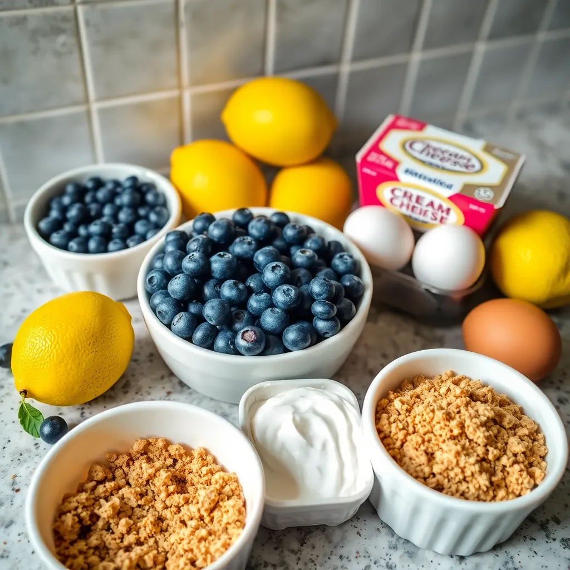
> How far away does the pink and white packaging located at column 435, row 175 sit from the point where this was shot?
around 613 millimetres
> How far away does the white ceramic bowl located at column 254, row 368 sit from the point where this was shot?
around 529 millimetres
> How far away does the whole lemon located at column 72, row 348 sit from the point where this was shot?
around 524 millimetres
> How far away does the square white dish located at column 300, row 506 sit from the point where this was shot?
around 486 millimetres
> How far away does the brown sugar crumb located at column 461, row 438 sit from the point where this was shot?
around 494 millimetres
> How far away does the spot at column 498, row 424 sit from the point where this was shot?
around 510 millimetres
